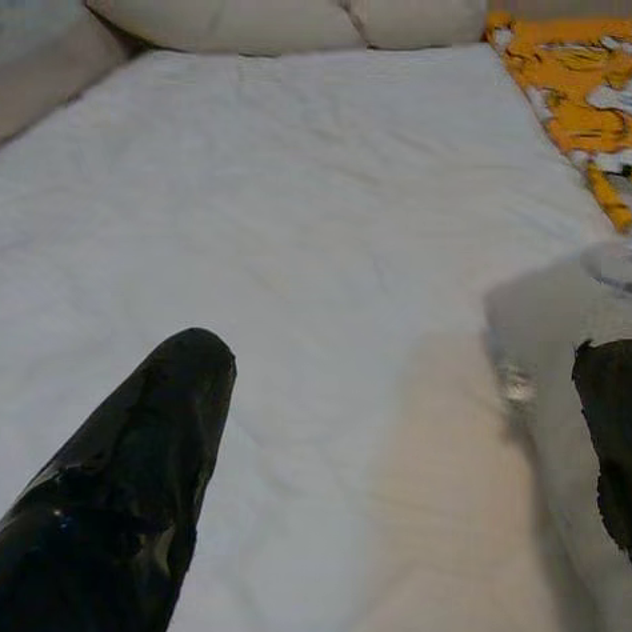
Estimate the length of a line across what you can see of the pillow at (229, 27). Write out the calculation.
True size ≈ 42.1 cm
Edge pixels: (122, 27), (354, 27)
Apparent size = 354 - 122 = 232 px
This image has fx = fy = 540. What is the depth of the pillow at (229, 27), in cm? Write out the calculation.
Distance from the camera = focal length × true size / apparent size = 540 × 42.1 / 232 = 98.0 cm
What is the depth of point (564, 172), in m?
0.61
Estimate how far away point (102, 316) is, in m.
0.42
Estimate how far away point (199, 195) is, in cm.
57.4
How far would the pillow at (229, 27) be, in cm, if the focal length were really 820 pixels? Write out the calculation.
Distance from the camera = focal length × true size / apparent size = 820 × 42.1 / 232 = 148.8 cm
